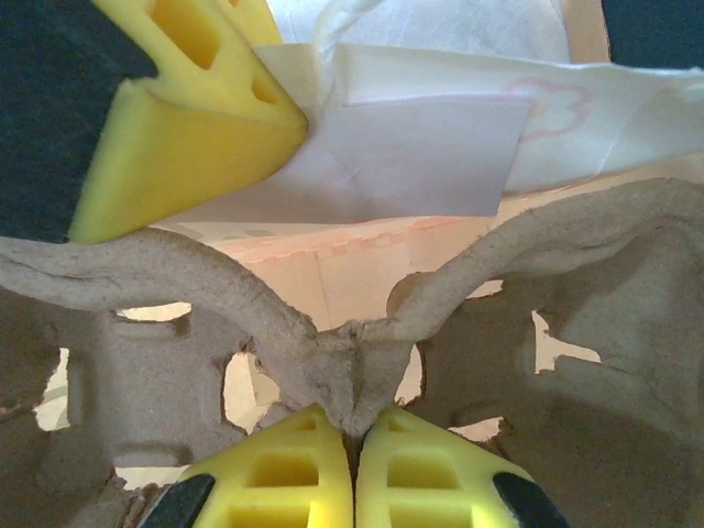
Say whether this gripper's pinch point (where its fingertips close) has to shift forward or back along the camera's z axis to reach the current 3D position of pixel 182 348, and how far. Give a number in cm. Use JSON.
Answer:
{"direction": "forward", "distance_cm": 1.9}

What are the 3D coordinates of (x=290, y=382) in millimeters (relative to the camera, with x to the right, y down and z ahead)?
(-11, 23, 86)

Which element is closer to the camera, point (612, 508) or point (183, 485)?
point (183, 485)

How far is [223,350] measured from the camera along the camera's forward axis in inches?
4.40

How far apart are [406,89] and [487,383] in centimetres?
8.4

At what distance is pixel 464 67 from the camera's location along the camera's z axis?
68 millimetres

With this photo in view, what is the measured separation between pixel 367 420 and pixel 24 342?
0.087 meters

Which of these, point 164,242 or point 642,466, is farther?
point 642,466

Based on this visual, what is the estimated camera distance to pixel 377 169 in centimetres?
8.4

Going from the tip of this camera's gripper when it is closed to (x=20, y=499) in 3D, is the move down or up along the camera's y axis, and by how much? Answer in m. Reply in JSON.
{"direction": "down", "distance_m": 0.021}

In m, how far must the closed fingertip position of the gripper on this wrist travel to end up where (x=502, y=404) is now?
0.052

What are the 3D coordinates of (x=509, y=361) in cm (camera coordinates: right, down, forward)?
(4.5, 2.7, 12.0)

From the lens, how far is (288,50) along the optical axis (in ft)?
0.214

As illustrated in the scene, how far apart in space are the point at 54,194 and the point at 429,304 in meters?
0.059

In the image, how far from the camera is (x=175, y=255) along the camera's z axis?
72mm

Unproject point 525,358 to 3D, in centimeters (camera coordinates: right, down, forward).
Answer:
(5.0, 2.6, 12.0)

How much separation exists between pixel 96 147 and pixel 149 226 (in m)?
0.022

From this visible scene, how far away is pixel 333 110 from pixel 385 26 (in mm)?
327

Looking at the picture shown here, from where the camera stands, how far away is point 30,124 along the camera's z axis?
0.048 metres

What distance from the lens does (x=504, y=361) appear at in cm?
11.9

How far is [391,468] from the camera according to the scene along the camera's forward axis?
0.068 meters

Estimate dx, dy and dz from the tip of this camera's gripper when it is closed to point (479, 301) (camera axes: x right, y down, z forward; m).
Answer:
(0.033, -0.026, 0.020)

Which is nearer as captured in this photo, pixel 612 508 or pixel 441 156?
pixel 441 156

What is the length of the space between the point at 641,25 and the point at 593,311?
0.283 meters

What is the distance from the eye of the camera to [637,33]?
29.2 cm
